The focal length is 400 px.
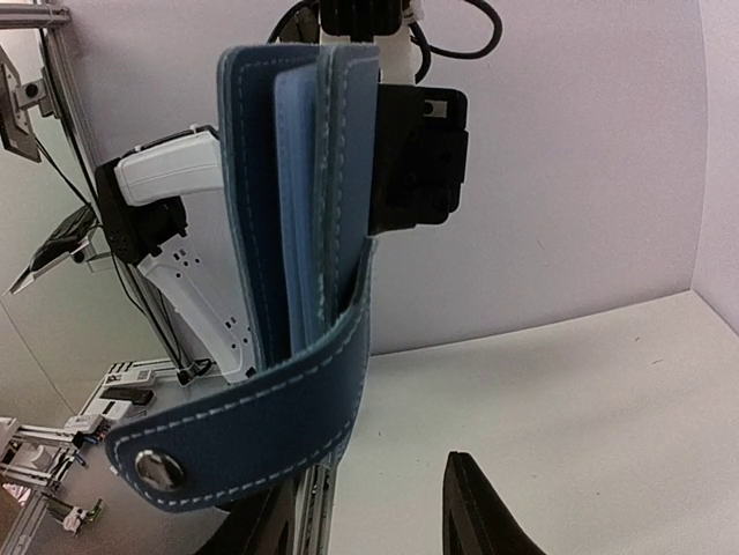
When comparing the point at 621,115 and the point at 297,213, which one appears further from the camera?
the point at 621,115

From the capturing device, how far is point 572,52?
46.2cm

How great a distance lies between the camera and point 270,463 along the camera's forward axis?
6.6 cm

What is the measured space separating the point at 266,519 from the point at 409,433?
50.6 cm

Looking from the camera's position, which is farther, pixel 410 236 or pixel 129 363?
pixel 129 363

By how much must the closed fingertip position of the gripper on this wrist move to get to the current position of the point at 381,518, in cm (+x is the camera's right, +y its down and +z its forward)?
(2.6, 24.2, 33.4)

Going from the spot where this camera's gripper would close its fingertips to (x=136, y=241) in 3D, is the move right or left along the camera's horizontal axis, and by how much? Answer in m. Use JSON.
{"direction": "left", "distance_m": 0.252}

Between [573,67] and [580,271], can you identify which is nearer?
[573,67]

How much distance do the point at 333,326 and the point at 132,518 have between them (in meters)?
0.634

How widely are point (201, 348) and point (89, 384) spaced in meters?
1.012

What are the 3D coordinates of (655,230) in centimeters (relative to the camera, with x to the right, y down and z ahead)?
(53.4, -8.6, 58.2)

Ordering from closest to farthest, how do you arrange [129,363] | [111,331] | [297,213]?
[297,213] → [129,363] → [111,331]

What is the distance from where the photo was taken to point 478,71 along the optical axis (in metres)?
0.490

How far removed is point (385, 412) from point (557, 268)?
14.80 inches

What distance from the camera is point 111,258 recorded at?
70.2 cm

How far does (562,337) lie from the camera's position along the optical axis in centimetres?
61.9

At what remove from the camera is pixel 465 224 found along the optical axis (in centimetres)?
60.3

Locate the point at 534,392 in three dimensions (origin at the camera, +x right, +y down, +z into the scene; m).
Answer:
(0.257, 0.170, 0.537)

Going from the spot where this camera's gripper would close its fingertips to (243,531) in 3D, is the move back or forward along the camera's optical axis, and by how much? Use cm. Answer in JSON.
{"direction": "back", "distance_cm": 3.0}

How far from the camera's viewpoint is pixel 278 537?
0.264ft

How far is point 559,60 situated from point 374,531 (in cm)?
68.1

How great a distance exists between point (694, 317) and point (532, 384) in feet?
1.175

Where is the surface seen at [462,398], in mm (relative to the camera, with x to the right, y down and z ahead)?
(153, 181, 570)

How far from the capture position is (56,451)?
1.976 feet

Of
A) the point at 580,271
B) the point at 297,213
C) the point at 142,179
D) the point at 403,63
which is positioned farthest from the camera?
the point at 580,271

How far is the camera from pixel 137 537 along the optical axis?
1.421 feet

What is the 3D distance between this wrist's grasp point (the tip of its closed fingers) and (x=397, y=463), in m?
0.454
